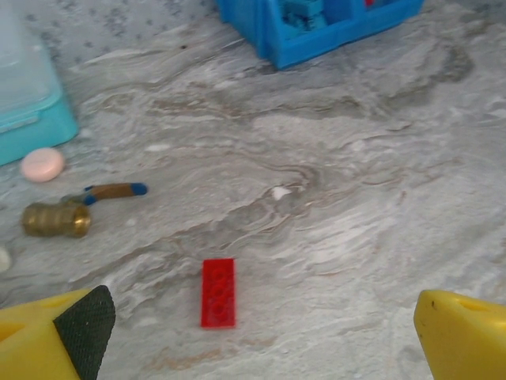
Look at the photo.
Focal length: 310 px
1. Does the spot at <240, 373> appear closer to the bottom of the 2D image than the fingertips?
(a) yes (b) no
a
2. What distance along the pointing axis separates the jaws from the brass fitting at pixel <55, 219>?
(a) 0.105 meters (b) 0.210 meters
b
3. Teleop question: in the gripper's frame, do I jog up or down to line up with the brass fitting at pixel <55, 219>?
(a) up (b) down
b
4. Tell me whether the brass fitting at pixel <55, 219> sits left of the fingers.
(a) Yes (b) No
a
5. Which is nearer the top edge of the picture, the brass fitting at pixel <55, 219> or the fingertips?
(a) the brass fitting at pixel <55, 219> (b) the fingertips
a
